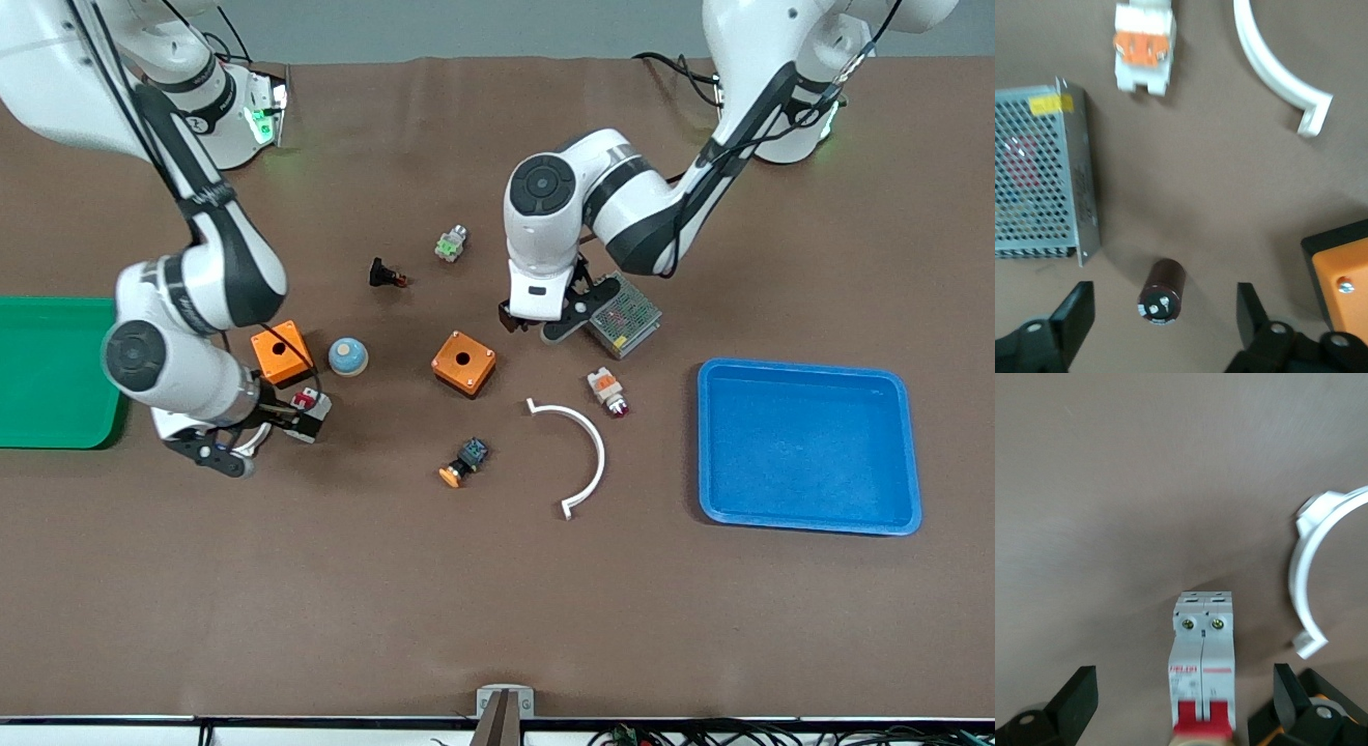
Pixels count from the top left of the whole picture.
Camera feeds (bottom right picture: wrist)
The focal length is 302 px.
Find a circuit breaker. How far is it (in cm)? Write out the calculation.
Location: (1201, 668)
Opposite edges: (1168, 668), (1234, 668)
Size in the image = 1234 − 1168 = 66 px
Actual size ≈ 3.6 cm
Depth = focal length × actual size / size in the image = 302 × 3.6 / 66 = 16.5 cm
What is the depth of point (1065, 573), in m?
0.222
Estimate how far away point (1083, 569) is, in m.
0.221
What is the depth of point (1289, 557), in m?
0.209
